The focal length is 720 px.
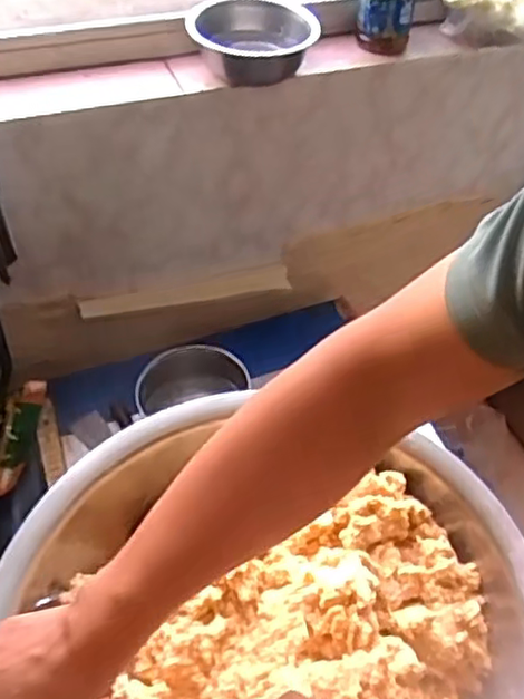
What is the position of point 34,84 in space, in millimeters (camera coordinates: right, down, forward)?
(-299, -352, 949)

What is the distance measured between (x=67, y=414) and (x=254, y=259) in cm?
36.9

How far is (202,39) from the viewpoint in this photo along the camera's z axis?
95.2 centimetres

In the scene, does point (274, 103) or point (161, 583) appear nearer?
point (161, 583)

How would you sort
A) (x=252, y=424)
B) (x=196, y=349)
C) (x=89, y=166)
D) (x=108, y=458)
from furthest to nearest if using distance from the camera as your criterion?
(x=196, y=349) → (x=89, y=166) → (x=108, y=458) → (x=252, y=424)

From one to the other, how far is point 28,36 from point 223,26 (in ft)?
0.866

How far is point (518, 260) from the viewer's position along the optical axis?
337 mm

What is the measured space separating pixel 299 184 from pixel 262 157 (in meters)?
0.082

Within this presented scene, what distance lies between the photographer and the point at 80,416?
110.9 cm

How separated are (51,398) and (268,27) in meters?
0.638

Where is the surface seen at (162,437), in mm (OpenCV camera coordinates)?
(-93, 80, 711)

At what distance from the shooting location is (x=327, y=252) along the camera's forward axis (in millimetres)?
1198

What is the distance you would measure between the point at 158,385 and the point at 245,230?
0.275 metres

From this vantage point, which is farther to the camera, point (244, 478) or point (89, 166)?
point (89, 166)

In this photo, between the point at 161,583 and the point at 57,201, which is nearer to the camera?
the point at 161,583

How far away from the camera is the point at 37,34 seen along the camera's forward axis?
3.066ft

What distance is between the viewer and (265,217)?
1.139 meters

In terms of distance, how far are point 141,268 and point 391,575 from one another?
2.088 feet

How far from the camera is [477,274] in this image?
35.4 cm

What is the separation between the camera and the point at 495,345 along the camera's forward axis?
355 mm

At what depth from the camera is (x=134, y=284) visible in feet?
3.685

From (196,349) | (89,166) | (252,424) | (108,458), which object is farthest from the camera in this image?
(196,349)

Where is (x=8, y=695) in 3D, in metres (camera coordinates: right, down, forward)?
(-0.145, 0.197, 0.458)
